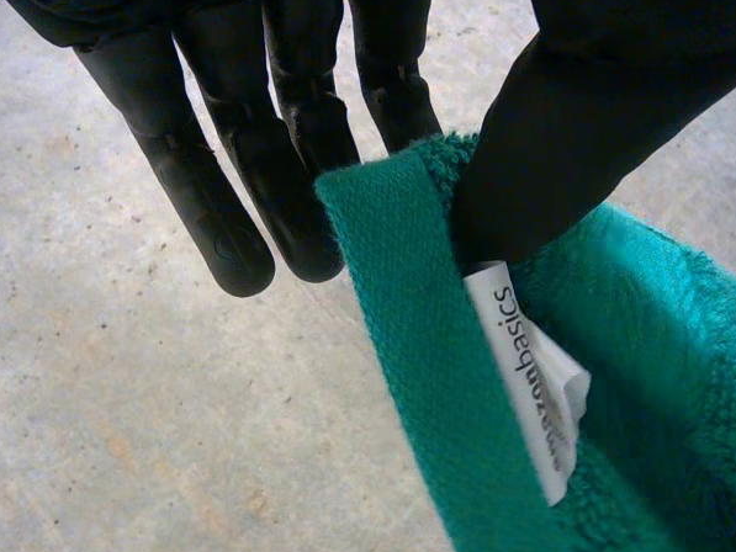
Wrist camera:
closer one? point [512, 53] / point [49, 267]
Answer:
Comparing point [512, 53] and point [49, 267], the smaller distance from the camera belongs to point [49, 267].
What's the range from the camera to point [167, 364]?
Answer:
Along the camera's viewing axis, point [167, 364] is 68.7cm out.
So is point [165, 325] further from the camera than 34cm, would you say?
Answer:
Yes
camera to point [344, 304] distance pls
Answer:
The camera sees point [344, 304] at a depth of 73.8cm.
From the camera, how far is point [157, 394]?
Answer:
The depth of point [157, 394] is 67.3cm.
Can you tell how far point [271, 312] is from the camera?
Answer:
The scene depth at point [271, 312] is 72.3cm.
